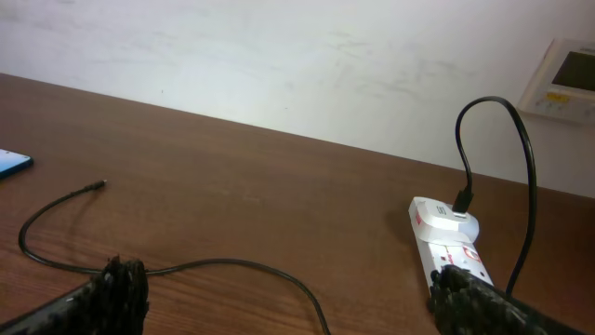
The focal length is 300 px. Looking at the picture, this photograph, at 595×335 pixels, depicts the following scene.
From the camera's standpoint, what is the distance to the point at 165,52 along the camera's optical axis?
591 mm

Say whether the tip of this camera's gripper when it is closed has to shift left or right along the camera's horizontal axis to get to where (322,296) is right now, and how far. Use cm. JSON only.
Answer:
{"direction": "right", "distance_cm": 2.7}

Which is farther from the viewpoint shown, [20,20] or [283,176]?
[20,20]

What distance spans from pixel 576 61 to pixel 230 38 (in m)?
0.592

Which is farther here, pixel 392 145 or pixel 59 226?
pixel 392 145

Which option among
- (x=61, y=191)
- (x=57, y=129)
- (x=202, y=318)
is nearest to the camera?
(x=202, y=318)

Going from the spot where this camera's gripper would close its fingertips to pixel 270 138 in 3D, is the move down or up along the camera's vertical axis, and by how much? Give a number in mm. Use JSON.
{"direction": "up", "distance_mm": 91}

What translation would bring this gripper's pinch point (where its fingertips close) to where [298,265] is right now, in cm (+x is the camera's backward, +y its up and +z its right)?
(-23.1, -7.2, 0.5)

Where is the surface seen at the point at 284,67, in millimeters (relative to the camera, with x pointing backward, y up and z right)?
(-574, 189, -21)

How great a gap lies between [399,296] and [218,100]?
0.492 metres

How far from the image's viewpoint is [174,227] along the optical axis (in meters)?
0.344

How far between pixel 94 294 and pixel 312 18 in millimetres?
548

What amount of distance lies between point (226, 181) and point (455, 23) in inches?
17.99

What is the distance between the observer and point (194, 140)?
0.534 meters

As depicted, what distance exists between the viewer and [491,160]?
0.602 m

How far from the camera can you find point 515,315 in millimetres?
63

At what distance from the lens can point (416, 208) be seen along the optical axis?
14.60 inches

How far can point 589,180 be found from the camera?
0.588m

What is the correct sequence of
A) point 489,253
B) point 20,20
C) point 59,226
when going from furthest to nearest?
point 20,20
point 489,253
point 59,226

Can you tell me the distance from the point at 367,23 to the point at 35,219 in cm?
54.4

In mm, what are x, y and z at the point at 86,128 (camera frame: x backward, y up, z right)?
(-510, 64, -355)

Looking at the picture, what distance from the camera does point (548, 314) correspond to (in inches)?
12.73

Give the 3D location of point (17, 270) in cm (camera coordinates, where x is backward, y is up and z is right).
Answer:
(-26.7, -9.2, -24.8)

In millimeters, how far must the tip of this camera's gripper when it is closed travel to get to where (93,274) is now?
265

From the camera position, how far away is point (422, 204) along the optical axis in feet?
1.217

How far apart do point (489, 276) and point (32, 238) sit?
503 mm

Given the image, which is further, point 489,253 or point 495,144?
point 495,144
